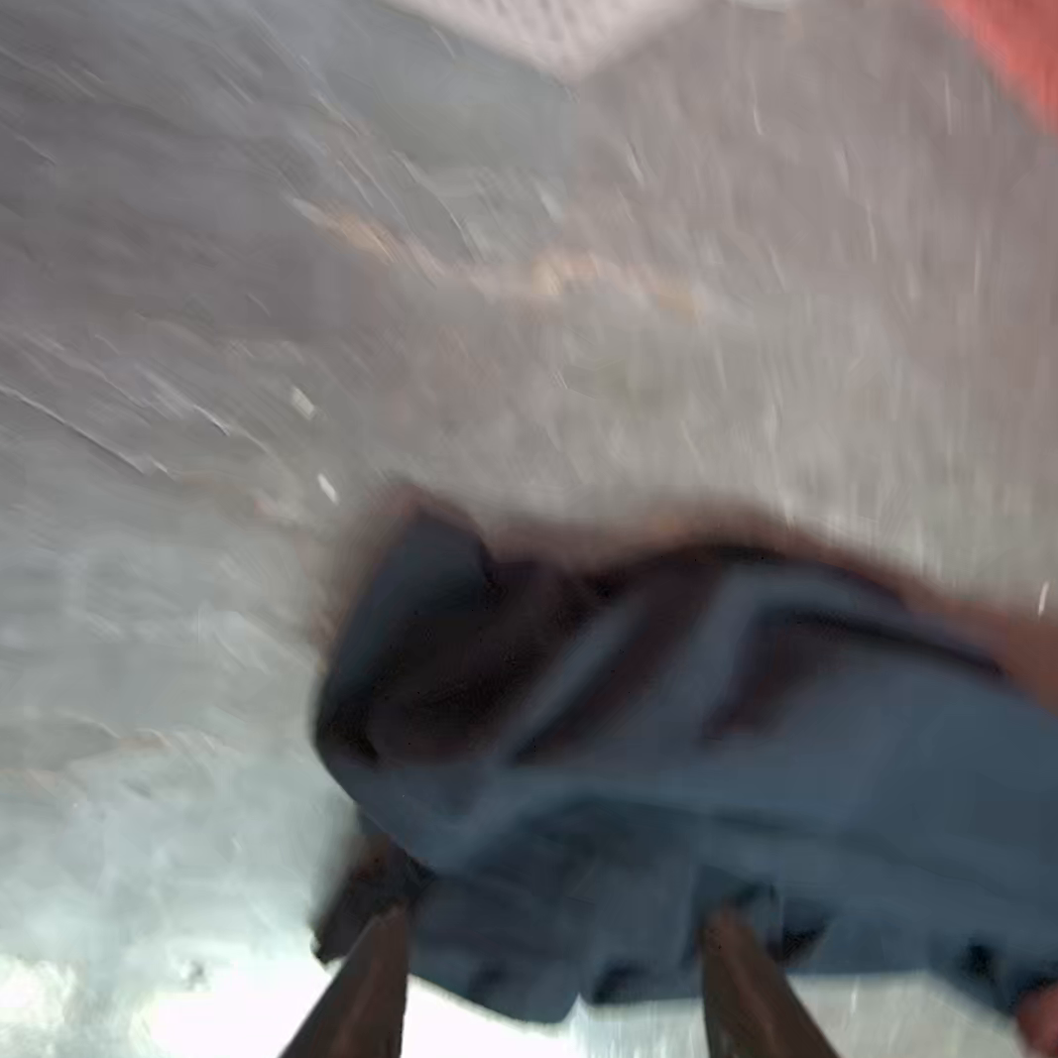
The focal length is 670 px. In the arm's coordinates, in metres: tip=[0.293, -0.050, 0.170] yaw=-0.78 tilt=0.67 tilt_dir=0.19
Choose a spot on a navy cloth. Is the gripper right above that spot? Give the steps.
Navy cloth: at (864, 833)
Spot straight below the gripper: (377, 765)
Offset right in the image ≈ 0.194 m
Offset up in the image ≈ -0.038 m
Image right, in the arm's axes = (cos(yaw), sin(yaw)) = (cos(-0.78), sin(-0.78)) = (0.711, -0.703)
Image up, in the arm's axes = (-sin(yaw), cos(yaw)) = (0.703, 0.711)
Move = offset right × image right + offset up × image up = 0.194 × (0.711, -0.703) + (-0.038) × (0.703, 0.711) = (0.111, -0.163) m
Target = tip + move = (0.293, -0.050) + (0.111, -0.163) = (0.404, -0.213) m
Length of the move = √(0.111² + (-0.163)²) = 0.197 m
Lined up (within 0.02 m)? 0.197 ≥ 0.02, so no
